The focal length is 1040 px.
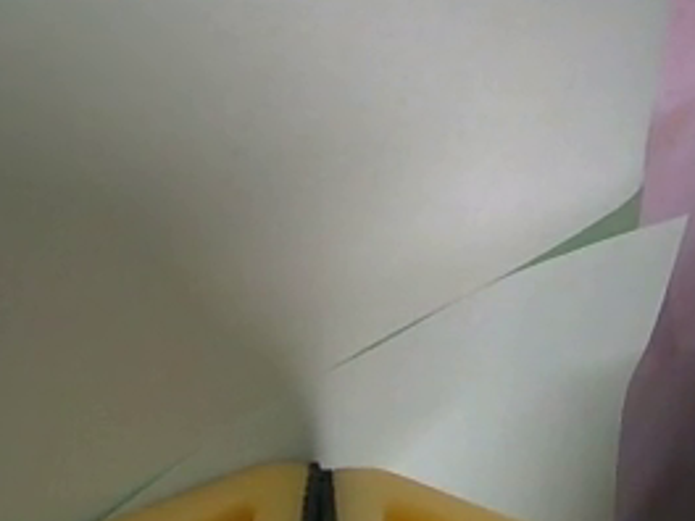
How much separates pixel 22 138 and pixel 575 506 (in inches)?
3.89

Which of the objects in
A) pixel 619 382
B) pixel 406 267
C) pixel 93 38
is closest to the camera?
pixel 93 38

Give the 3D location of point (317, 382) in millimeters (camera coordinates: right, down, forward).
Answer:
(-3, 10, 93)

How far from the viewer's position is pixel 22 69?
0.06m

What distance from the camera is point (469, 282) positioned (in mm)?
104

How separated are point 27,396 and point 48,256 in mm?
10

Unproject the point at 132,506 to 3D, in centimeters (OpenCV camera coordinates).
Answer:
(-1.7, 1.9, 8.3)

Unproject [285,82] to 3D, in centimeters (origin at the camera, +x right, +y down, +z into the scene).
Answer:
(-0.5, -1.3, 7.7)

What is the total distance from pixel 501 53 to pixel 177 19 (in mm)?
37

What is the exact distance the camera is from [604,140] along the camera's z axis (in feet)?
0.37

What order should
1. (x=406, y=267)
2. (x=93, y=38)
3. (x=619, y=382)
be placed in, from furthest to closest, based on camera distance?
(x=619, y=382) → (x=406, y=267) → (x=93, y=38)

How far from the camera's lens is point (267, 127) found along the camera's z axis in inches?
3.05

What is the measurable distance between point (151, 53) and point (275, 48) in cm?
1.1

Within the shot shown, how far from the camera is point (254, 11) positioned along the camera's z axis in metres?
0.07

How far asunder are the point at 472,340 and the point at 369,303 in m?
0.02

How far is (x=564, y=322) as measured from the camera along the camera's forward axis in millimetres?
120

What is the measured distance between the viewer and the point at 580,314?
4.80 inches

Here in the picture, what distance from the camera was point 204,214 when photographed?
7.6 centimetres

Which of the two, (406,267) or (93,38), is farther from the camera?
(406,267)

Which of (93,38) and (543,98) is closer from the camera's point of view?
(93,38)

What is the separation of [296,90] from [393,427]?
0.04 m

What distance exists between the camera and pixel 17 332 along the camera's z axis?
69mm
